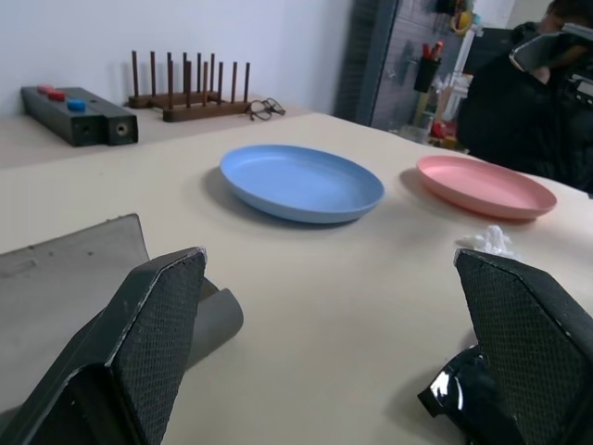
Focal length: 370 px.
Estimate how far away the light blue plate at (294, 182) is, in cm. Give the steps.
Physical size: about 17.8 cm
Edge pixels: (221, 168), (379, 200)
Size in pixels = sqrt((379 - 221)^2 + (200 - 168)^2) = 161 px
Distance = focal length * physical size / size in pixels = 370 * 17.8 / 161 = 40.9 cm
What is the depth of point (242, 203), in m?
0.38
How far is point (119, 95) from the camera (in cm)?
66.0
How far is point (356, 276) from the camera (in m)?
0.29
